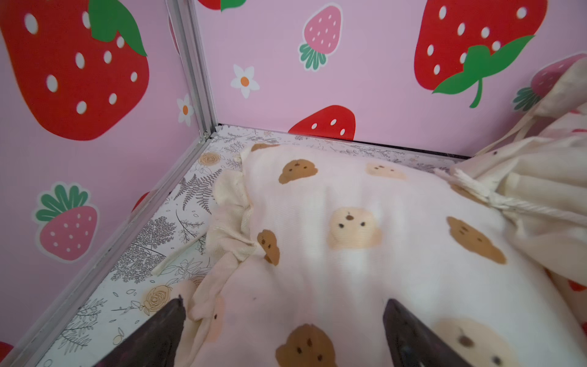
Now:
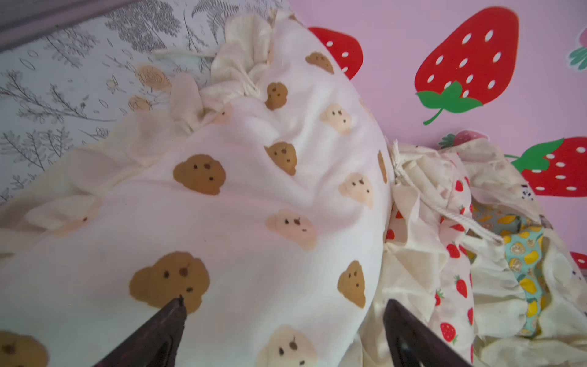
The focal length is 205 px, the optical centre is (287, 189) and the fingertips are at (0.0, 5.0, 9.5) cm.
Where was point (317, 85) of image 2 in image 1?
[303, 204]
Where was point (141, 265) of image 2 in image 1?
out of view
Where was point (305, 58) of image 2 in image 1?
[278, 180]
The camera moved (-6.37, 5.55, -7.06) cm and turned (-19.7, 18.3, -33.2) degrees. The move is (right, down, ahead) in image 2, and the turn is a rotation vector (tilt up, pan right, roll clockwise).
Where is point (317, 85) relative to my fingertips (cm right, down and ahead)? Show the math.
Same point in image 1: (303, 204)
Lens distortion: small
Without the rotation = (303, 204) rotated by (19.7, -18.3, 33.2) degrees = (249, 122)
Disparity in x = 249 - 317 = -68 px
Pixels from centre = 249 - 287 = -38 px
Depth = (focal length × move right - pixels from centre × move ahead) / disparity = (205 × (-6.37) - (-38) × (-7.06)) / (-68) = (-1305.85 - 268.28) / (-68) = -1574.13 / (-68) = 23.1 cm
Right of the camera ≈ 3.4 cm
Down from the camera ≈ -11.0 cm
From the fingertips = (right, down, depth) - fingertips = (3.4, -11.0, 23.1) - (0.0, 5.0, 9.5) = (3.4, -16.0, 13.6) cm
If I closed now, would that point be between the fingertips? no
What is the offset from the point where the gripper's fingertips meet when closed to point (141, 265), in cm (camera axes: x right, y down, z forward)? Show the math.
Same point in image 1: out of view, so can't triangulate
Depth ≈ 11.9 cm
Right of the camera ≈ -8.5 cm
Down from the camera ≈ 4.2 cm
From the fingertips = (right, down, depth) - fingertips = (-8.5, 4.2, 11.9) - (0.0, 5.0, 9.5) = (-8.5, -0.8, 2.4) cm
If I closed now, would that point be between the fingertips? no
